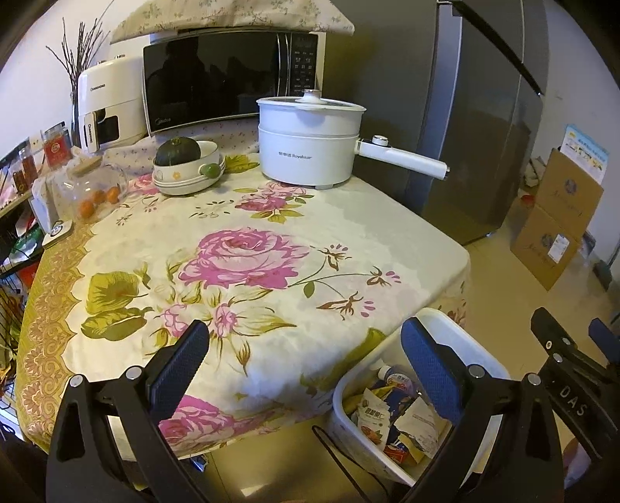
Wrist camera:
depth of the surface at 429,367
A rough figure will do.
Close to 8 centimeters.
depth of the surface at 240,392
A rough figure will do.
Close to 19 centimeters.
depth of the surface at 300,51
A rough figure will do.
Close to 44 centimeters.
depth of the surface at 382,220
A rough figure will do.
Close to 41 centimeters.
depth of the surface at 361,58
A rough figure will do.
Close to 54 centimeters.
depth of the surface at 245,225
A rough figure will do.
Close to 38 centimeters.
